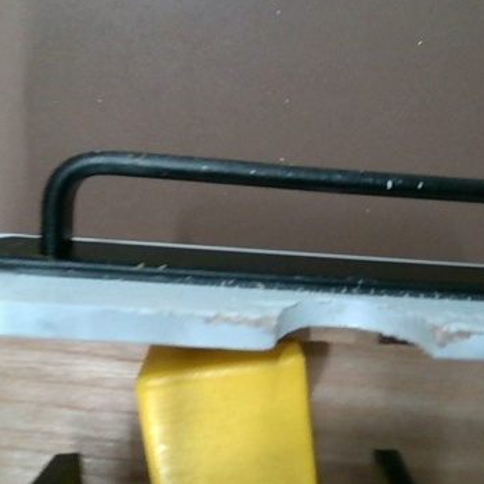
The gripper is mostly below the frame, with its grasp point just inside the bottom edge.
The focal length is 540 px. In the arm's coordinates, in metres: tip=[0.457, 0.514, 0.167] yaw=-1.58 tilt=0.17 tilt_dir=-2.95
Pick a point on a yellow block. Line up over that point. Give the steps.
Yellow block: at (227, 433)
Spot straight below the gripper: (228, 463)
Gap right in the image ~ 0.001 m
Gap up in the image ~ 0.017 m
Image right, in the arm's axes = (cos(yaw), sin(yaw)) = (cos(-1.58), sin(-1.58)) = (-0.009, -1.000)
Image up, in the arm's axes = (-sin(yaw), cos(yaw)) = (1.000, -0.009)
Move = gap right * image right + gap up * image up = 0.001 * (-0.009, -1.000) + 0.017 * (1.000, -0.009) = (0.017, -0.001) m
New position = tip + move = (0.457, 0.514) + (0.017, -0.001) = (0.474, 0.513) m
Distance to move = sqrt(0.017**2 + (-0.001)**2) = 0.017 m
Already lined up (within 0.02 m)? 0.017 < 0.02, so yes
